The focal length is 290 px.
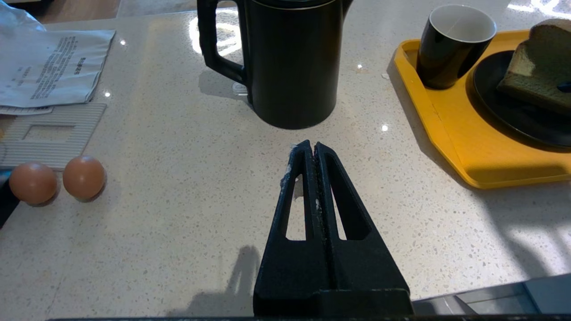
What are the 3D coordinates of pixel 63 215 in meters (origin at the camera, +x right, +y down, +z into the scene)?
(-0.286, 0.067, 0.370)

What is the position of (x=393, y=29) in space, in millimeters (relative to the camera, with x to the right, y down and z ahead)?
(214, -269, 579)

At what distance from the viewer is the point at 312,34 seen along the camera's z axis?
12.50 inches

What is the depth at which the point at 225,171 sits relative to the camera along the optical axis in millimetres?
400

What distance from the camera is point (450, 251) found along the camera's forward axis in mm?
342

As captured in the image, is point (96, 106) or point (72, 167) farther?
point (96, 106)

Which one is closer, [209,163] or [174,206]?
[174,206]

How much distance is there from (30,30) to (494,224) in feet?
2.793

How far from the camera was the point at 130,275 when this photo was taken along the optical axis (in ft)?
1.084

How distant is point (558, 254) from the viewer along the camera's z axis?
1.114 feet

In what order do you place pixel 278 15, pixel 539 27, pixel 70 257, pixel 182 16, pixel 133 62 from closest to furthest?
pixel 278 15, pixel 70 257, pixel 539 27, pixel 133 62, pixel 182 16

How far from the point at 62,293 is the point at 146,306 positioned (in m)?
0.099

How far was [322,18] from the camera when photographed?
30.9 centimetres

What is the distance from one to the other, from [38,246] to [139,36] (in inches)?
15.99

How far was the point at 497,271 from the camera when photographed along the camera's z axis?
0.329 metres

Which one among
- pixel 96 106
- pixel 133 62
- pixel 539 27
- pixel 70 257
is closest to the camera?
pixel 70 257

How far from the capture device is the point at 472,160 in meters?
0.407

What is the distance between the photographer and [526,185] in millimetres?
388

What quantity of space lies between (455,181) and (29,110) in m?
0.645

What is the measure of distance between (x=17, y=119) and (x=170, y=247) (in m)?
0.345

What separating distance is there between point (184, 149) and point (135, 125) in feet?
0.314

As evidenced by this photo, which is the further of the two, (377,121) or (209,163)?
(377,121)

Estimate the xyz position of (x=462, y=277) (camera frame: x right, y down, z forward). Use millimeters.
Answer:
(199, 129, 327)
